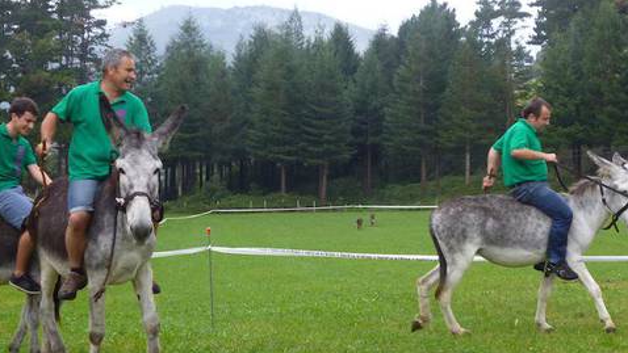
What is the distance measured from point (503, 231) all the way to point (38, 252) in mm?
5688

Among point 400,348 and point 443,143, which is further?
point 443,143

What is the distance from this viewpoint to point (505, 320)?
1108cm

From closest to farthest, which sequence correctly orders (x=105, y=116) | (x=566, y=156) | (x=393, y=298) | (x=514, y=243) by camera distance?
(x=105, y=116)
(x=514, y=243)
(x=393, y=298)
(x=566, y=156)

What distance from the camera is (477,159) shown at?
77.4 m

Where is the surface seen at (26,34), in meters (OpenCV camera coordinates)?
(-26.17, -12.94, 68.97)

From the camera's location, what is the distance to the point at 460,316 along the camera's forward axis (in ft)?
38.2

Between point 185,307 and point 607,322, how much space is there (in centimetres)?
838

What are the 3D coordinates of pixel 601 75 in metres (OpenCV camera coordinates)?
(24.96, -8.77, 68.53)

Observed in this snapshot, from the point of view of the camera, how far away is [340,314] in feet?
40.5

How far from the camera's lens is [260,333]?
1016 cm

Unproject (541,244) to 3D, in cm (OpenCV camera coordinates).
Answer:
(289, 87, 986)

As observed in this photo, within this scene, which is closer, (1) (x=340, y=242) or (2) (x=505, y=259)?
(2) (x=505, y=259)

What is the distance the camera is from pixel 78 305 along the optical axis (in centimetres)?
1617

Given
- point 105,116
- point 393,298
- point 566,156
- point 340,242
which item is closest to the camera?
point 105,116

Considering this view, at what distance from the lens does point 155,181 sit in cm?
661

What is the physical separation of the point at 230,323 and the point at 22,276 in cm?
435

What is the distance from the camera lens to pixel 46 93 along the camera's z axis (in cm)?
6812

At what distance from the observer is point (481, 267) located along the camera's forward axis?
76.0ft

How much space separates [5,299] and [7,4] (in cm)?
6272

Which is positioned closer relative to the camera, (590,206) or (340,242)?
(590,206)

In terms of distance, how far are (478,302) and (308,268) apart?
12516mm

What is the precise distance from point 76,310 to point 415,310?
22.8ft
